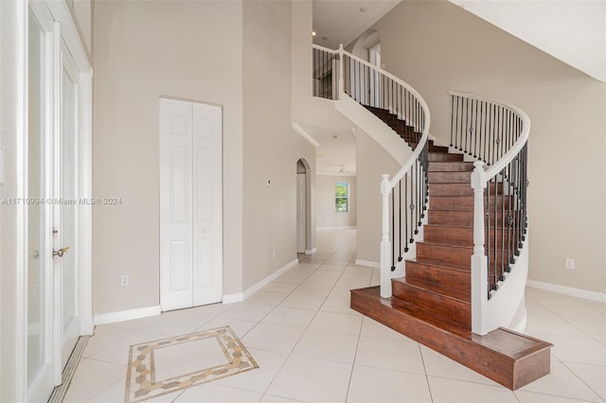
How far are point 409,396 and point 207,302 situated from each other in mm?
2522

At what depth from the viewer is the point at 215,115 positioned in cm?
376

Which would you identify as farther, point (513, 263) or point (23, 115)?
point (513, 263)

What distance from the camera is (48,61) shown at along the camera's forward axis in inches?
79.2

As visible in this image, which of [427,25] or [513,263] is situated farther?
[427,25]

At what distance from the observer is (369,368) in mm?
2299

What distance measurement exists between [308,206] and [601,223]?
5051 millimetres

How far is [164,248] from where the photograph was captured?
11.4 feet

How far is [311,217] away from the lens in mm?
7402

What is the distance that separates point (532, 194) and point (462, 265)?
230cm

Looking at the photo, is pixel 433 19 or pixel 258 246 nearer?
pixel 258 246

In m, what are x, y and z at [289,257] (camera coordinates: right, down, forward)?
(-0.25, 1.04, 5.69)

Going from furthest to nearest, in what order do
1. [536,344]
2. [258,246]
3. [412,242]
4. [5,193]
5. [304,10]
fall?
[304,10]
[258,246]
[412,242]
[536,344]
[5,193]

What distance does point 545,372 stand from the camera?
7.15ft

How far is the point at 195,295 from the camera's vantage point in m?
3.63

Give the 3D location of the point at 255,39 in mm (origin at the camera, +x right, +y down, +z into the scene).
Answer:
(-650, -2206, 4176)

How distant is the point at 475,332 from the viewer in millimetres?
2389

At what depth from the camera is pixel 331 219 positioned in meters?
13.8

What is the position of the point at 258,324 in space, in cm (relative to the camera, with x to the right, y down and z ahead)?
(-45, 126, 313)

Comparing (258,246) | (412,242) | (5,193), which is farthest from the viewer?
(258,246)

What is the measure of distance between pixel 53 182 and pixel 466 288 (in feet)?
11.1

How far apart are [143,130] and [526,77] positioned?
5171 millimetres

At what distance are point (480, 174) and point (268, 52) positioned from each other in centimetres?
352
